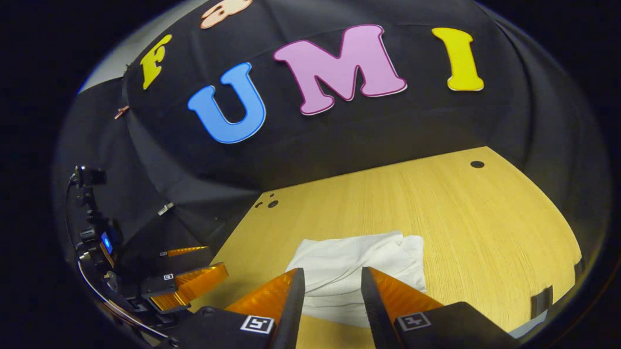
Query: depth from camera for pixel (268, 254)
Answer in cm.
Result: 52.5 centimetres.
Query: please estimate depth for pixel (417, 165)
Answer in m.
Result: 0.659 metres.
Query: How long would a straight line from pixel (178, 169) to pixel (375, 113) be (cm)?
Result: 93.4 centimetres.
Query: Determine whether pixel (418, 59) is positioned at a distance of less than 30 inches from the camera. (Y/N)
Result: Y.
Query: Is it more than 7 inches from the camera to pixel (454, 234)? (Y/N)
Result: Y.
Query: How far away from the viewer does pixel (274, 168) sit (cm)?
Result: 79.9 centimetres.
